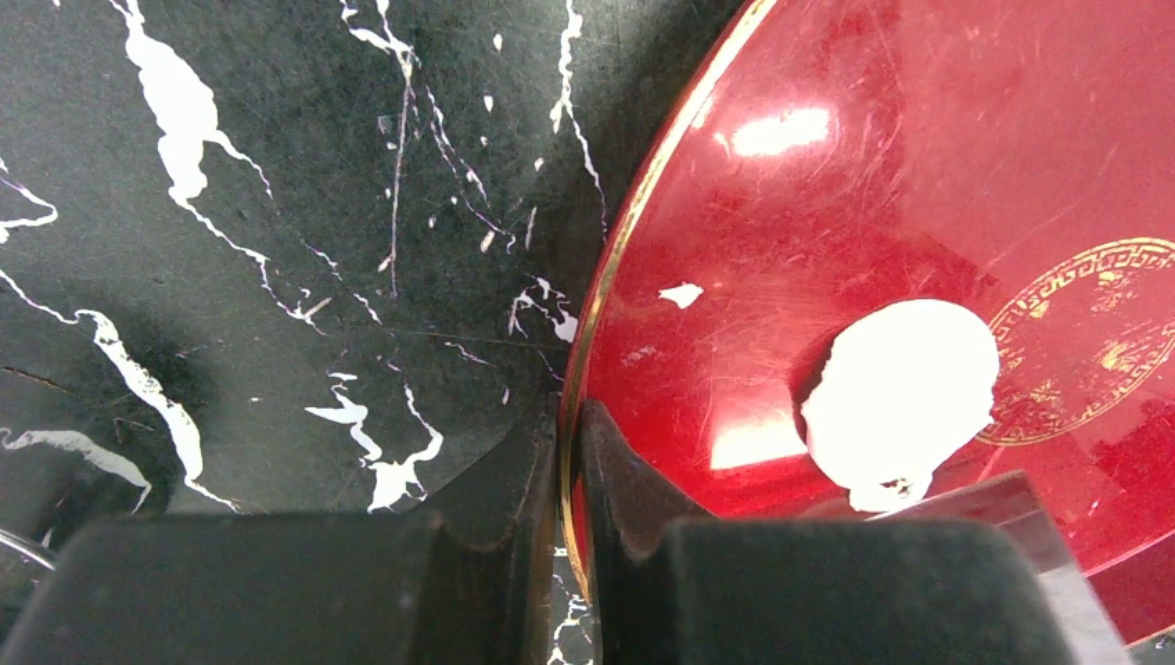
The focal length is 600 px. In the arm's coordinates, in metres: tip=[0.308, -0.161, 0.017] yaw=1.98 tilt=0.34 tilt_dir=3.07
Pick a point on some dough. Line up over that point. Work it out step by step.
Dough: pixel (895, 409)
Going straight down, the gripper lands at: (567, 407)
Error right in the image ≈ 0.089 m
Error up in the image ≈ -0.008 m
Image right, in the arm's axes = (cos(yaw), sin(yaw)) = (cos(1.98), sin(1.98)) = (-0.398, 0.917)
Image up, in the arm's axes = (-sin(yaw), cos(yaw)) = (-0.917, -0.398)
Move = error right * image right + error up * image up = 0.089 * (-0.398, 0.917) + (-0.008) * (-0.917, -0.398) = (-0.028, 0.085) m
Goal = tip + move = (0.308, -0.161) + (-0.028, 0.085) = (0.280, -0.076) m
Length of the move = sqrt((-0.028)^2 + 0.085^2) = 0.089 m
Lined up before moving (within 0.02 m)? 0.089 >= 0.02, so no
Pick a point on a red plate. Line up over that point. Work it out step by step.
Red plate: pixel (916, 151)
Going straight down, the gripper lands at: (567, 407)
Error right in the image ≈ 0.075 m
Error up in the image ≈ 0.061 m
Image right, in the arm's axes = (cos(yaw), sin(yaw)) = (cos(1.98), sin(1.98)) = (-0.398, 0.917)
Image up, in the arm's axes = (-sin(yaw), cos(yaw)) = (-0.917, -0.398)
Move = error right * image right + error up * image up = 0.075 * (-0.398, 0.917) + 0.061 * (-0.917, -0.398) = (-0.086, 0.044) m
Goal = tip + move = (0.308, -0.161) + (-0.086, 0.044) = (0.222, -0.117) m
Length of the move = sqrt((-0.086)^2 + 0.044^2) = 0.097 m
Lined up before moving (within 0.02 m)? 0.097 >= 0.02, so no
